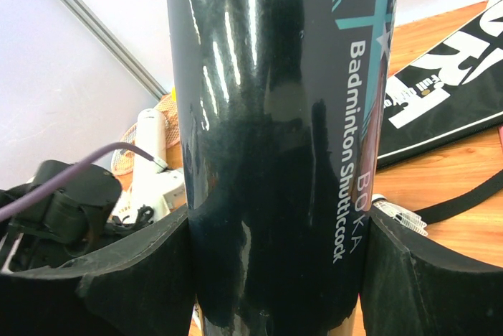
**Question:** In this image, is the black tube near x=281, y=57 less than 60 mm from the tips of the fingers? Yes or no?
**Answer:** No

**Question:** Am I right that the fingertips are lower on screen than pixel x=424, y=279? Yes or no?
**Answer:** No

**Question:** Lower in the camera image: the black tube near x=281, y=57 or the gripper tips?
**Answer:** The gripper tips

